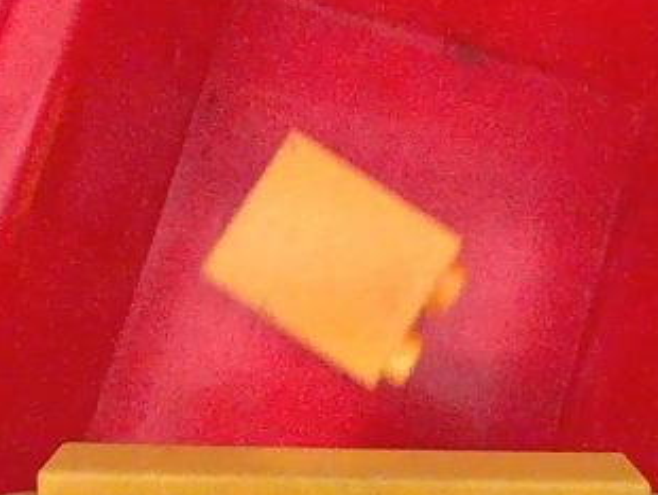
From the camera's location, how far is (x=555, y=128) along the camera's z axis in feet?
0.616

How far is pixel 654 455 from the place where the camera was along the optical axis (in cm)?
13.2

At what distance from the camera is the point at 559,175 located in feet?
0.612

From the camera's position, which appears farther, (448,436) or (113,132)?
(448,436)

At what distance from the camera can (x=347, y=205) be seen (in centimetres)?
15.3

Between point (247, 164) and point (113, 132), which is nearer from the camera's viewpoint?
point (113, 132)

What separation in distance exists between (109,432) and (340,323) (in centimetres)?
6.3

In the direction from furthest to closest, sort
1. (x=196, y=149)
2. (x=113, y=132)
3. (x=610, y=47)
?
(x=196, y=149) → (x=610, y=47) → (x=113, y=132)

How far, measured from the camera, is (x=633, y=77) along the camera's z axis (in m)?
0.176

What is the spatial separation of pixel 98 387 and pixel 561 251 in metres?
0.105

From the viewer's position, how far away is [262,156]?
0.613ft

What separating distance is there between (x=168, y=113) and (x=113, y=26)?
0.041 meters

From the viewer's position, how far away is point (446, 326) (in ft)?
0.599

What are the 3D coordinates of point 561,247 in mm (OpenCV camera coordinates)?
(52, 0, 185)

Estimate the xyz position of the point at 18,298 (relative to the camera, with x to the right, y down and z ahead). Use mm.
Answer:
(-46, 8, 123)

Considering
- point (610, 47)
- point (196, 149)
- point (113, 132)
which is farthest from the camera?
point (196, 149)

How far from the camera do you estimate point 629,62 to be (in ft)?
0.559

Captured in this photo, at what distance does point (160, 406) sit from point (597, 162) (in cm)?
11.1

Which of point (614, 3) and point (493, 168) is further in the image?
point (493, 168)

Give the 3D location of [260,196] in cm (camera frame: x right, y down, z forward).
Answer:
(-1.3, -0.9, 15.3)

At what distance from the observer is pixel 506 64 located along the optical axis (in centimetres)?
18.9

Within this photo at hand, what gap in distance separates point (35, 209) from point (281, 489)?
58 millimetres

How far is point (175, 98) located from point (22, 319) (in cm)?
6.2
